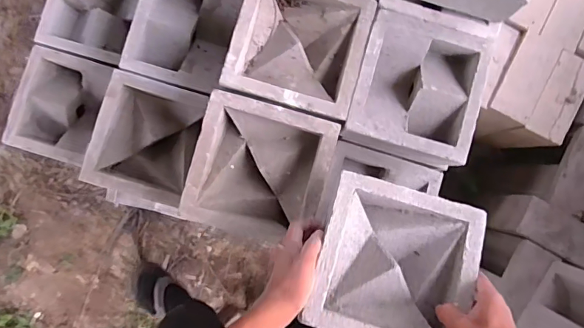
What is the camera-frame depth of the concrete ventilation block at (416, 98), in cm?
72.9
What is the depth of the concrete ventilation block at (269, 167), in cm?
69.3
